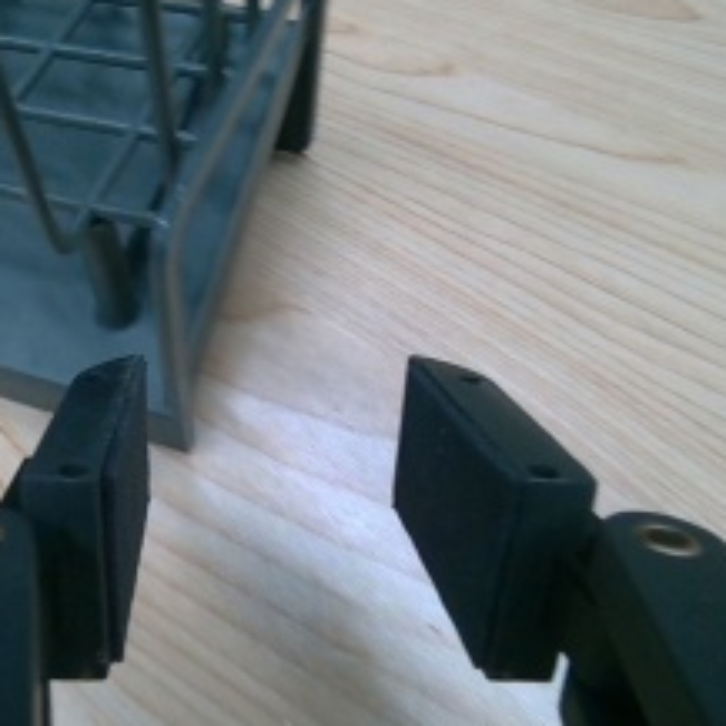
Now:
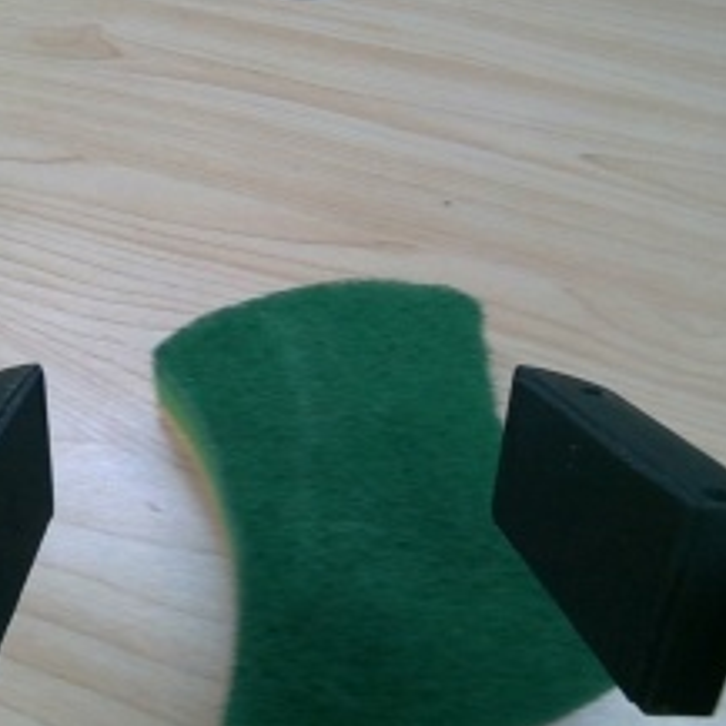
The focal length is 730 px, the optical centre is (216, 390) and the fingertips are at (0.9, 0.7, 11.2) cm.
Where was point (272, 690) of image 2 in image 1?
out of view
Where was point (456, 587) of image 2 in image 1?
out of view
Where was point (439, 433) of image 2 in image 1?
out of view
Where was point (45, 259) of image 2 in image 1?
[657, 300]
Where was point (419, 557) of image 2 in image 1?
out of view
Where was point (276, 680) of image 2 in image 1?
out of view
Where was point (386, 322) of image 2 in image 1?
out of view
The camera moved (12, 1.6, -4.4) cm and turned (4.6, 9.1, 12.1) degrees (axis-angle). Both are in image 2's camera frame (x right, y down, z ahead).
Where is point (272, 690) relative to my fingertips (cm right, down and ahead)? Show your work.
Match in image 1: out of view, so can't triangulate
Depth by eye ≈ 12.7 cm
Right of the camera = (x − centre x) × depth / focal length = (272 − 216) × 12.7 / 730 = 1.0 cm
Down from the camera = (y − centre y) × depth / focal length = (690 − 390) × 12.7 / 730 = 5.2 cm
From the fingertips = (right, down, depth) − fingertips = (1.0, 5.2, 12.7) − (0.9, 0.7, 11.2) = (0.1, 4.5, 1.5) cm
Between the fingers? no
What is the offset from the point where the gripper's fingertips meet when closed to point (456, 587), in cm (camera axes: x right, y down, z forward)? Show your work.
Match in image 1: out of view, so can't triangulate
Depth by eye ≈ 13.0 cm
Right of the camera = (x − centre x) × depth / focal length = (456 − 216) × 13.0 / 730 = 4.3 cm
Down from the camera = (y − centre y) × depth / focal length = (587 − 390) × 13.0 / 730 = 3.5 cm
From the fingertips = (right, down, depth) − fingertips = (4.3, 3.5, 13.0) − (0.9, 0.7, 11.2) = (3.4, 2.8, 1.8) cm
Between the fingers? no
